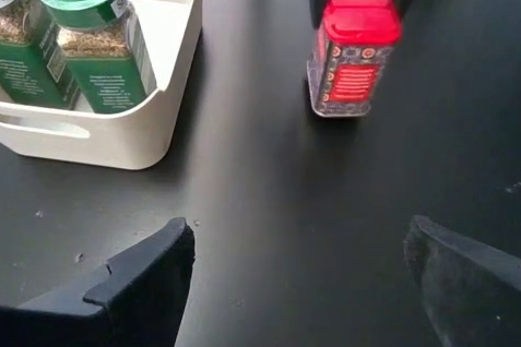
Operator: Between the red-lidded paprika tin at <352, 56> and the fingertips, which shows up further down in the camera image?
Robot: The fingertips
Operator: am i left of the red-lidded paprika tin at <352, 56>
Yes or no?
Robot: Yes
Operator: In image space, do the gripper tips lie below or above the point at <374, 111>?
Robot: Below
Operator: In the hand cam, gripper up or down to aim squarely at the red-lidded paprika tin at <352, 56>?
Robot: Up
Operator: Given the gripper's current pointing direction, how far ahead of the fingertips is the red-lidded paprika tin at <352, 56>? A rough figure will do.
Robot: About 0.16 m
